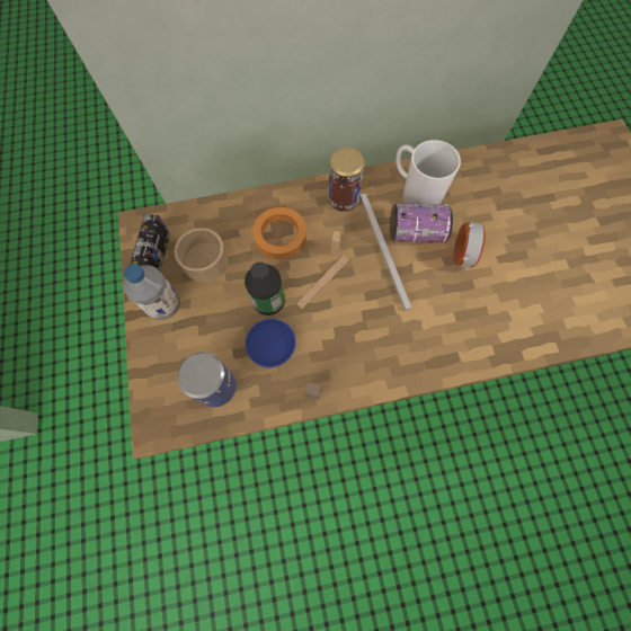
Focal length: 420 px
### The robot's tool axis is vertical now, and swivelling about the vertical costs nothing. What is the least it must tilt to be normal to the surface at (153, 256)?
89°

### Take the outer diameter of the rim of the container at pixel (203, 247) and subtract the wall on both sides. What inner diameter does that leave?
3.3 inches

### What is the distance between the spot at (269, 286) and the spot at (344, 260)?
7.7 inches

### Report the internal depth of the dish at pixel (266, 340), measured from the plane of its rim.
0.4 inches

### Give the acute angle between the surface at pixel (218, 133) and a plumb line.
0°

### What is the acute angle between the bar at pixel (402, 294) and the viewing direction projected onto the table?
14°

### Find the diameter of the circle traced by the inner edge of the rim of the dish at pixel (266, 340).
3.4 inches

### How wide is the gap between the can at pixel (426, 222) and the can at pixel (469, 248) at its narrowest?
0.8 inches

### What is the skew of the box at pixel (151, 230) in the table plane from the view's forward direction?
8°

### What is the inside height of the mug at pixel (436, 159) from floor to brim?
4.7 inches

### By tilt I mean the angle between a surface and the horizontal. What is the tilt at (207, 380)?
0°

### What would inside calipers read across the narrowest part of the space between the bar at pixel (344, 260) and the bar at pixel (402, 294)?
2.7 inches

